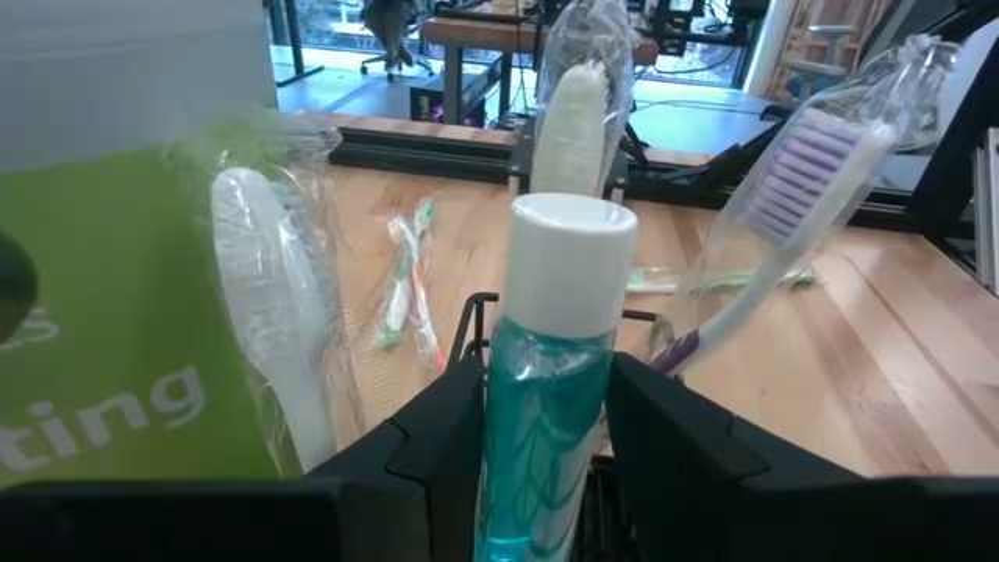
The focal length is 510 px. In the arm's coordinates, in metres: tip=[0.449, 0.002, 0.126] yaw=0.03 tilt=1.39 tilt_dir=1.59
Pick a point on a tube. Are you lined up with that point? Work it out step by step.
Tube: pixel (545, 375)
Where the gripper would land if lowered vertically: (549, 374)
Error right in the image ~ -0.003 m
Error up in the image ~ -0.016 m
Image right, in the arm's axes = (cos(yaw), sin(yaw)) = (cos(0.03), sin(0.03)) = (1.000, 0.030)
Image up, in the arm's axes = (-sin(yaw), cos(yaw)) = (-0.030, 1.000)
Move = error right * image right + error up * image up = -0.003 * (1.000, 0.030) + (-0.016) * (-0.030, 1.000) = (-0.003, -0.016) m
New position = tip + move = (0.449, 0.002) + (-0.003, -0.016) = (0.446, -0.014) m
Distance to move = sqrt((-0.003)**2 + (-0.016)**2) = 0.016 m
Lined up (within 0.02 m)? 0.016 < 0.02, so yes
